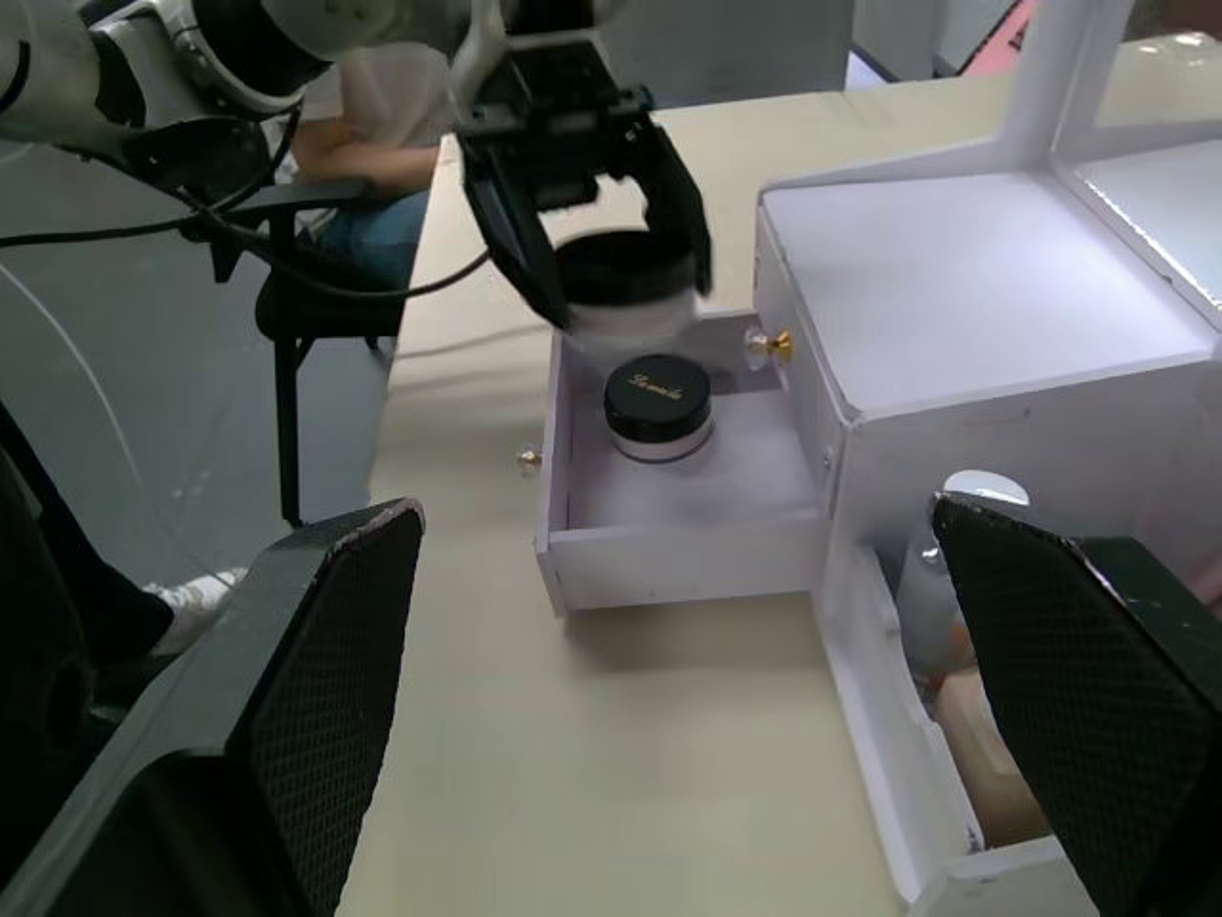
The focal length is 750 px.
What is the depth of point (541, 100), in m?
0.28
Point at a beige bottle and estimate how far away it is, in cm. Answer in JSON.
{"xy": [1007, 810], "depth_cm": 20.3}
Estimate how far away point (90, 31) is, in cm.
30.9
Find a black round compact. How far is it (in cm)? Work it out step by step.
Pixel: (659, 396)
Endpoints: (657, 356), (657, 463)
Size in the image = 463 − 356 = 107 px
True size ≈ 5.4 cm
Distance = focal length × true size ÷ size in the image = 750 × 5.4 ÷ 107 = 37.9 cm
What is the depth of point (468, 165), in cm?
28.0
